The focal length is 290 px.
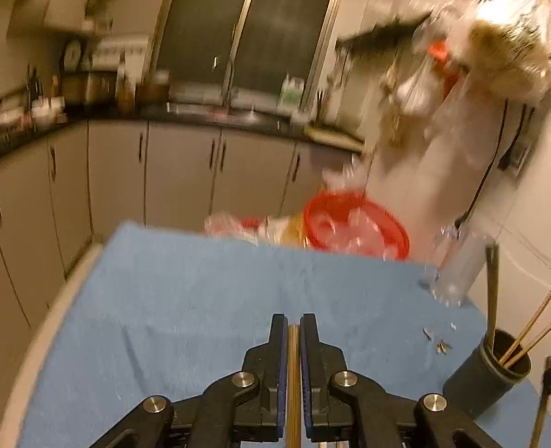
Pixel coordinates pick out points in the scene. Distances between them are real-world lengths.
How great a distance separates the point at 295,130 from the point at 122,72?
123.2 cm

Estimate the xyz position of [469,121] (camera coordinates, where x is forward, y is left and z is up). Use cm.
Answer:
(55.6, -47.1, 26.7)

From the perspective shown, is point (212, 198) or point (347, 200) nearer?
point (347, 200)

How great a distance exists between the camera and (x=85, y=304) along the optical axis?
0.29m

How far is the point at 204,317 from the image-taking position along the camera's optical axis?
12.87 inches

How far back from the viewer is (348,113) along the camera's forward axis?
1.57 m

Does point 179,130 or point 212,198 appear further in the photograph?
point 212,198

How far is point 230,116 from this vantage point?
1414 millimetres

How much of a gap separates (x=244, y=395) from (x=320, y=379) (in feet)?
0.07

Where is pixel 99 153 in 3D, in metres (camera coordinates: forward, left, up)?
(1.234, 0.904, 0.375)

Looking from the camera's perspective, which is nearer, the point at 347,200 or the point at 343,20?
the point at 347,200

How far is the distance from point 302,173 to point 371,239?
0.77 meters

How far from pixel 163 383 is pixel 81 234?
1426 millimetres

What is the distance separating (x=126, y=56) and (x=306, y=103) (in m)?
1.27

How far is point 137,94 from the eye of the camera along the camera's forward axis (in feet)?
4.71

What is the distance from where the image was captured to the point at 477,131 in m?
0.56

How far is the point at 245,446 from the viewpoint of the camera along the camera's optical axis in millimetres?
193

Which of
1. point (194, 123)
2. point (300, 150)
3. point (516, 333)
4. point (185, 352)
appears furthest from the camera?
point (300, 150)

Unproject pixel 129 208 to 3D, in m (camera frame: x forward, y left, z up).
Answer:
(1.404, 0.787, 0.098)

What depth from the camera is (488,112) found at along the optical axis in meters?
0.53

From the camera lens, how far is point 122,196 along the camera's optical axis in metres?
1.37

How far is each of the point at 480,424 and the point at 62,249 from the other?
1.55 meters

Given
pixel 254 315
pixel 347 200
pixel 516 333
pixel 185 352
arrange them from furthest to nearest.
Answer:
pixel 347 200 → pixel 516 333 → pixel 254 315 → pixel 185 352
